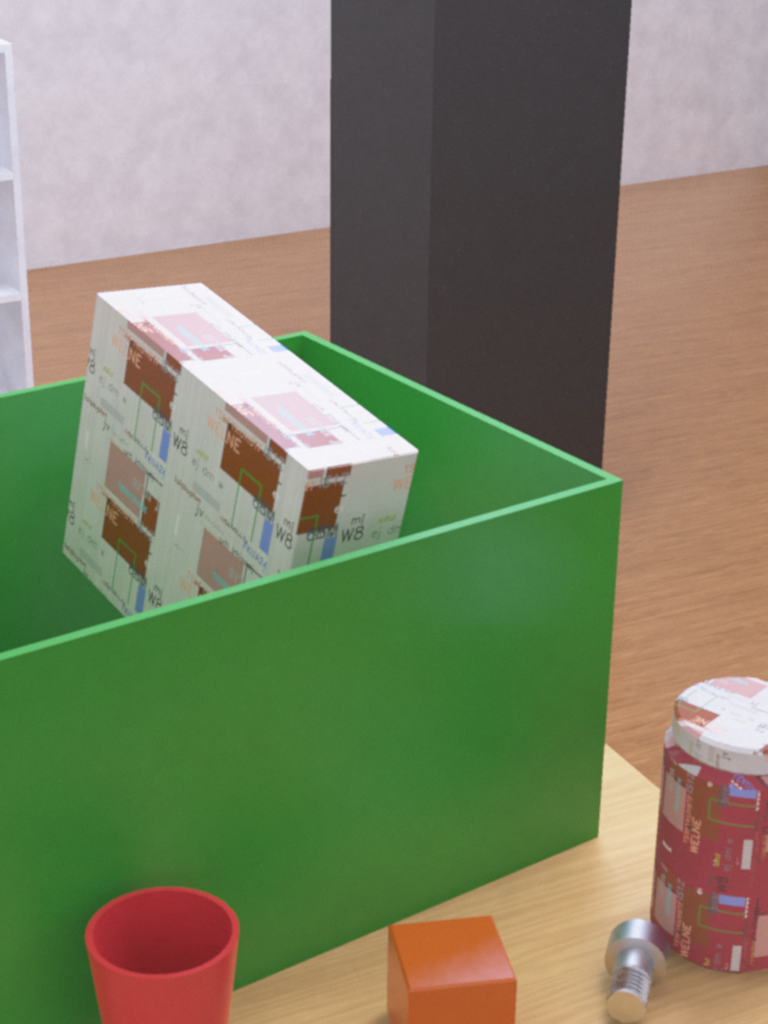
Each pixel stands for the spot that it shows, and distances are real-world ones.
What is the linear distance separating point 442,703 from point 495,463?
0.165 metres

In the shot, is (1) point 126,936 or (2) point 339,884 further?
(2) point 339,884

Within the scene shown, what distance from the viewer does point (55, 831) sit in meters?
0.843

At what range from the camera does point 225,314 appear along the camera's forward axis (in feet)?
3.417

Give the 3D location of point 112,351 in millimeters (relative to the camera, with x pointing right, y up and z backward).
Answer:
(-148, 87, -1029)

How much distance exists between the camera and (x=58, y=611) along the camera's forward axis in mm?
1162

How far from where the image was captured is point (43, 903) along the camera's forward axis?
0.853 meters

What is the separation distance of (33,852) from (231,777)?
0.339 feet

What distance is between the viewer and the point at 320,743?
3.023 feet

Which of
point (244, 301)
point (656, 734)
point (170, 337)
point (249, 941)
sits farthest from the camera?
point (244, 301)

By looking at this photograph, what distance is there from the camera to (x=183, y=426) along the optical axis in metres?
0.983

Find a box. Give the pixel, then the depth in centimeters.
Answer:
[217, 455], 96.2 centimeters

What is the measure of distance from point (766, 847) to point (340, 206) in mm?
2352

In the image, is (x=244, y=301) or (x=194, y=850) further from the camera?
(x=244, y=301)

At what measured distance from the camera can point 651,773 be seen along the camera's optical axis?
99.74 inches

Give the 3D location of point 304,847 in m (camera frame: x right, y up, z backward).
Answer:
(-0.040, -0.167, -0.939)

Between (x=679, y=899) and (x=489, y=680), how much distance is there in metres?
0.146

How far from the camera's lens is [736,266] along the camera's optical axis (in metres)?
4.787
